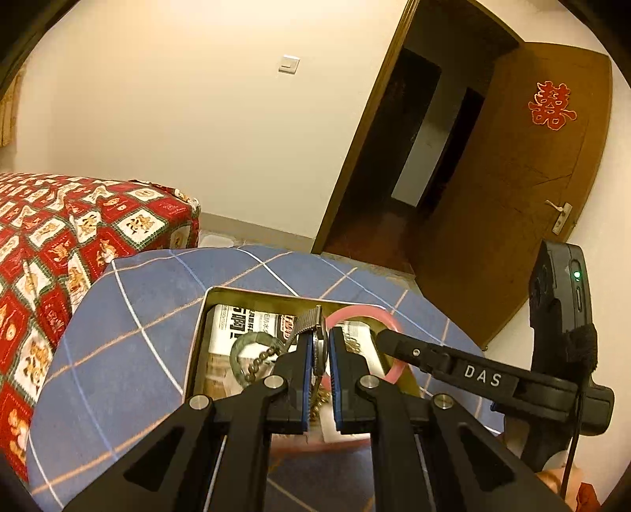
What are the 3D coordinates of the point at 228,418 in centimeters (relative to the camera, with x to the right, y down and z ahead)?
(-2.9, 4.8, 6.5)

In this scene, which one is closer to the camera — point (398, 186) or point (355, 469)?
point (355, 469)

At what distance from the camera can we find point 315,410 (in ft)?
0.635

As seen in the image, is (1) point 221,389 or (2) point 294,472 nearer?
(2) point 294,472

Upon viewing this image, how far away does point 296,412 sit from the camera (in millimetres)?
69

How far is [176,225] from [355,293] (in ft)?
1.135

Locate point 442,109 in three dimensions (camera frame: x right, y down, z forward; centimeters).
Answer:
(157.0, -203.5, 224.6)

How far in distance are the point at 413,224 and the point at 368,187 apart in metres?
0.735

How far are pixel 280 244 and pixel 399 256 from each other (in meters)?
1.020

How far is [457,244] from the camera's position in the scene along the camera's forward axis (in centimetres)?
134.2

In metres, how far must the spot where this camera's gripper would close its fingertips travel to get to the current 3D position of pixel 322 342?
0.012

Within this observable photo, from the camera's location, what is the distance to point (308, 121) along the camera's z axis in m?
1.063

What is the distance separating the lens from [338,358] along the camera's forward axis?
93mm

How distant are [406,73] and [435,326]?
3.036 m

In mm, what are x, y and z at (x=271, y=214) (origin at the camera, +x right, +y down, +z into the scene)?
(-270, -336, 1378)

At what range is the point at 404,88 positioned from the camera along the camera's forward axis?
2.108 meters

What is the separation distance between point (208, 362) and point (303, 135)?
1.202 meters

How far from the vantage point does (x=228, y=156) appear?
113.8 centimetres

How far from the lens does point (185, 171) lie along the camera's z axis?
1150 millimetres

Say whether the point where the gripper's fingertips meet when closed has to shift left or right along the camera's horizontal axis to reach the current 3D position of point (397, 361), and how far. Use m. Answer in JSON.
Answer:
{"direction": "right", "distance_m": 0.059}

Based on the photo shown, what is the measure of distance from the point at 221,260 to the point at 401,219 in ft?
9.432

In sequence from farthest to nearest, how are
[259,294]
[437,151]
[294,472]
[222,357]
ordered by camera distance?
[437,151] > [259,294] > [222,357] > [294,472]

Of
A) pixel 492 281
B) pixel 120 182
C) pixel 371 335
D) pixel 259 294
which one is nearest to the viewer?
pixel 259 294

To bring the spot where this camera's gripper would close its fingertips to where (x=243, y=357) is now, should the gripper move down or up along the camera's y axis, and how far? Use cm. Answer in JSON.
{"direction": "down", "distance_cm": 4.9}

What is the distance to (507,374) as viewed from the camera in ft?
0.244

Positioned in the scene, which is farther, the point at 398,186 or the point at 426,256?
the point at 398,186

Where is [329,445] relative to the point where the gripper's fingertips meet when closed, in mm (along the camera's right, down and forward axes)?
(9, 88, 8)
